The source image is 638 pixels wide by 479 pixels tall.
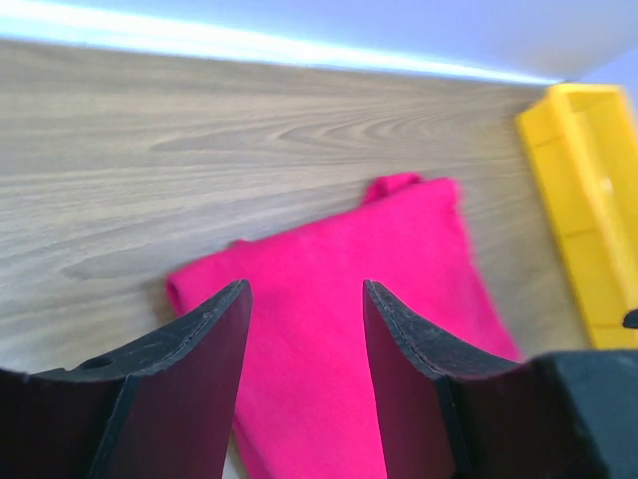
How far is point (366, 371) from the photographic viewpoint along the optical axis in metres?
0.267

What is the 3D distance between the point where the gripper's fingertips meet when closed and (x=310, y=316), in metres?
0.124

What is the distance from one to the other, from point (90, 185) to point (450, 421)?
0.238m

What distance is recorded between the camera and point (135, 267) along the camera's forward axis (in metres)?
0.231

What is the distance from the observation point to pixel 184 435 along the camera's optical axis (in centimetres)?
8.0

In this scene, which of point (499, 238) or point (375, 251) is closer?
point (375, 251)

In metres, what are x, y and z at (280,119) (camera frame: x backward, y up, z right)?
(-0.312, 0.101, -0.033)

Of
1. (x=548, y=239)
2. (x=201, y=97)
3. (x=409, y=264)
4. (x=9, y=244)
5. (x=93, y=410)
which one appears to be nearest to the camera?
(x=93, y=410)

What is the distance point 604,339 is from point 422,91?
1.286ft

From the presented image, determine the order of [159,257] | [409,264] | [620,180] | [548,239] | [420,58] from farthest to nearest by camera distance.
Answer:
1. [620,180]
2. [548,239]
3. [420,58]
4. [409,264]
5. [159,257]

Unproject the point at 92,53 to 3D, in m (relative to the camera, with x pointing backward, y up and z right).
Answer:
(-0.242, 0.120, -0.144)

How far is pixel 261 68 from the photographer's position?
312mm

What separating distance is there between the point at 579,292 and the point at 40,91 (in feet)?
1.957

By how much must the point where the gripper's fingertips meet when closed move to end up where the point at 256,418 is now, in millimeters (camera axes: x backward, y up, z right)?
(-74, -83, -32)

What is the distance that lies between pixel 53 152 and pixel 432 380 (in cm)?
24.5

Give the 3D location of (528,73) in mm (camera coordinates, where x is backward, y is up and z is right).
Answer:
(-569, 253, 305)

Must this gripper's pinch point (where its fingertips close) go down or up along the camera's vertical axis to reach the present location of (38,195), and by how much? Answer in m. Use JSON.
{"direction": "up", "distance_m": 0.044}

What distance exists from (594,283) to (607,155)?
0.271m

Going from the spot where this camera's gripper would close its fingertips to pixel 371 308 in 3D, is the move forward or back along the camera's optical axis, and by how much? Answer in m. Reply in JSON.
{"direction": "back", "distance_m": 0.022}

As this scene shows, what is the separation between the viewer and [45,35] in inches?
9.05

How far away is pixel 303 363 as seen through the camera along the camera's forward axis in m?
0.251

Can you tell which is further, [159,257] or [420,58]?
[420,58]

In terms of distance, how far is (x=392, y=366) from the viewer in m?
0.093

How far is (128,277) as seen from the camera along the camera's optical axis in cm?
22.8

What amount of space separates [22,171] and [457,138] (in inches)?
15.78

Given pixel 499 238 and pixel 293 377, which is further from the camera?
pixel 499 238

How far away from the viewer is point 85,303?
21.3 centimetres
